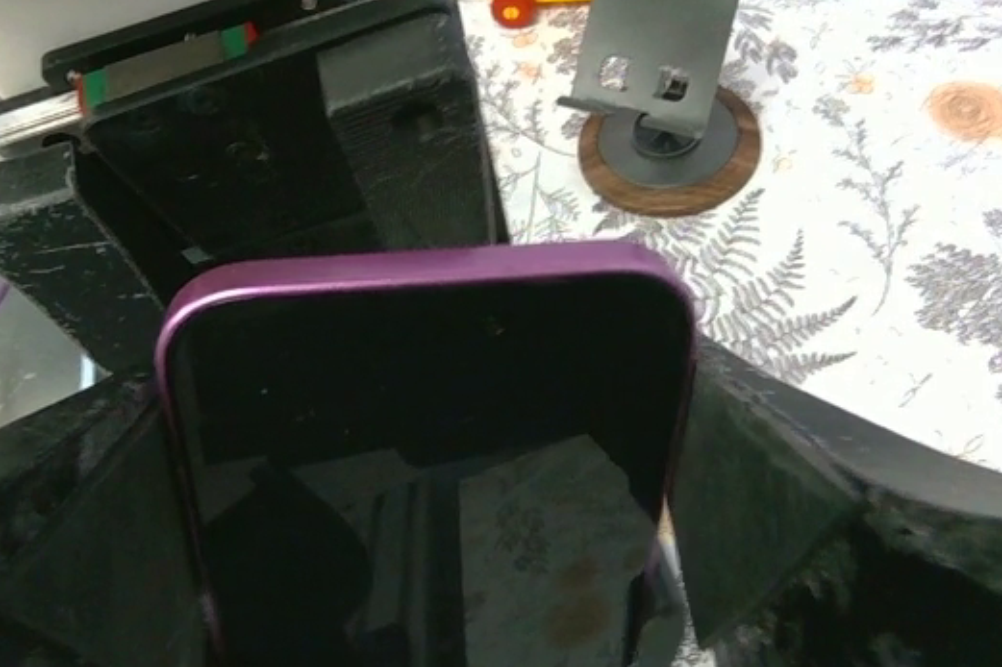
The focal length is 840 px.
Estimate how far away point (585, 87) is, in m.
0.40
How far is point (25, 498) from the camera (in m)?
0.07
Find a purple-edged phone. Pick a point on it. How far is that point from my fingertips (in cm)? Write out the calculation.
Where the fingertips would meet: pixel (440, 333), depth ≈ 14.9 cm
Purple-edged phone: pixel (427, 398), depth ≈ 11.7 cm
Ahead = object depth − fingertip depth = 11.7 − 14.9 = -3.2 cm
Right of the fingertips ≈ -0.2 cm
Down from the fingertips ≈ 0.5 cm
Distance = √(ahead² + right² + down²) = √((-3.2)² + (-0.2)² + 0.5²) = 3.2 cm
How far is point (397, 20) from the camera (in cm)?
12.4
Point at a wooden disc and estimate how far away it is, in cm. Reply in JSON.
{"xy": [689, 200], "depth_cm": 41.3}
